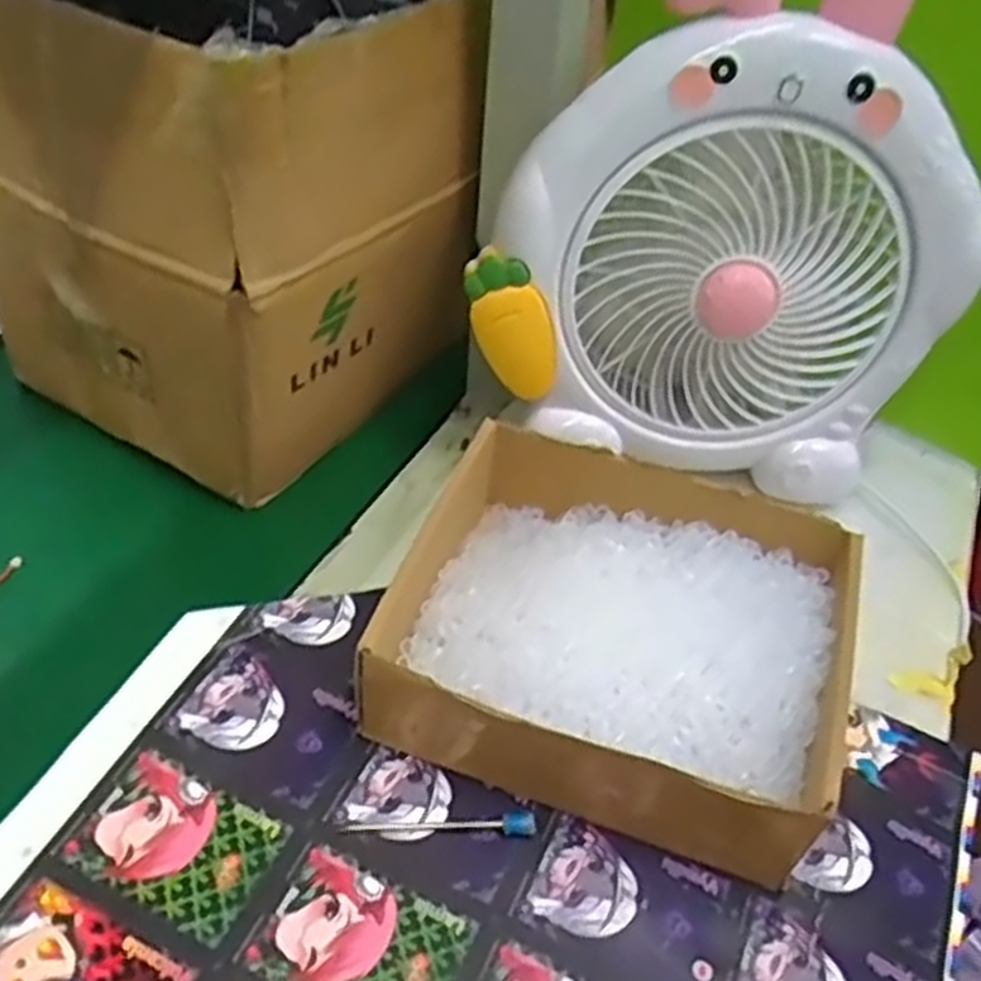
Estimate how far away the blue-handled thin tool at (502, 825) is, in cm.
41.4
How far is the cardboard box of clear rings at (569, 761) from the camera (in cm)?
46.1
